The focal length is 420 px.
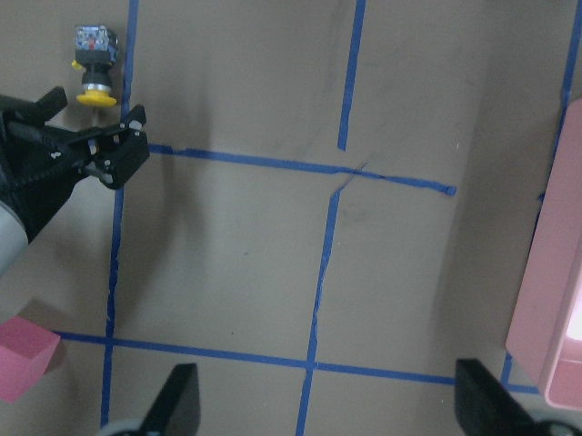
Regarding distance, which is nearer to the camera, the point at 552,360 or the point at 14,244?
the point at 14,244

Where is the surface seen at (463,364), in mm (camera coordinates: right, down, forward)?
(57, 49, 141)

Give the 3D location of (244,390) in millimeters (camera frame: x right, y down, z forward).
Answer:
(-59, 210, 515)

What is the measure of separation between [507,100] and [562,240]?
0.161 m

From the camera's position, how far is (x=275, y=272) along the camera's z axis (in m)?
0.495

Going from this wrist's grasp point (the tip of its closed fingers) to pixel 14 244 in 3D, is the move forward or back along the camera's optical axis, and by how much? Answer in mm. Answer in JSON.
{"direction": "forward", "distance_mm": 157}

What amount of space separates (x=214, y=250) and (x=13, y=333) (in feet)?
0.796

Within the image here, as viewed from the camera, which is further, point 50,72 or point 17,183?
point 50,72

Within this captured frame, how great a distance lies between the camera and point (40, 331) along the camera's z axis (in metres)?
0.497

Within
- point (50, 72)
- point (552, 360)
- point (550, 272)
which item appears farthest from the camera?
point (50, 72)

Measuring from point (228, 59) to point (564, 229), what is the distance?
395 millimetres

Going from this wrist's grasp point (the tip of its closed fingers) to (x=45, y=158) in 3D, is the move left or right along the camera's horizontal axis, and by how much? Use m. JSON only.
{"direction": "left", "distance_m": 0.206}

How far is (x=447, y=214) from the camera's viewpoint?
0.483 m

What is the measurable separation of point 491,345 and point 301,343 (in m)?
0.227

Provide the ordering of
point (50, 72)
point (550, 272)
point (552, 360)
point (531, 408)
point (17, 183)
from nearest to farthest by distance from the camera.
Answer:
point (17, 183) < point (552, 360) < point (550, 272) < point (50, 72) < point (531, 408)

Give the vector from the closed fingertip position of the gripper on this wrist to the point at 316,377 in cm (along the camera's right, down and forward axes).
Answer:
(1.6, 13.5, 35.2)

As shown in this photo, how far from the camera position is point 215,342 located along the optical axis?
1.666 ft

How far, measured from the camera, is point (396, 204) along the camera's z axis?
482 mm

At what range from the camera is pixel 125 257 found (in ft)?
1.627

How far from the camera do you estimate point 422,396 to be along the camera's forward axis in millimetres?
514

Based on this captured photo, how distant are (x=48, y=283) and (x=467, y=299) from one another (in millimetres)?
498

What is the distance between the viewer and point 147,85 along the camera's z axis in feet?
1.535

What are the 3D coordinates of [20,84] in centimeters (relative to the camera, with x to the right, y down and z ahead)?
(-30.5, -15.1, 47.1)

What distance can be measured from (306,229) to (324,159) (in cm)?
8.2

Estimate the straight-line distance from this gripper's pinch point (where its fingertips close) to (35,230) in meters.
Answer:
0.280

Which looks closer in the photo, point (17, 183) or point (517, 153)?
point (17, 183)

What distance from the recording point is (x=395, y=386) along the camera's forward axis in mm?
512
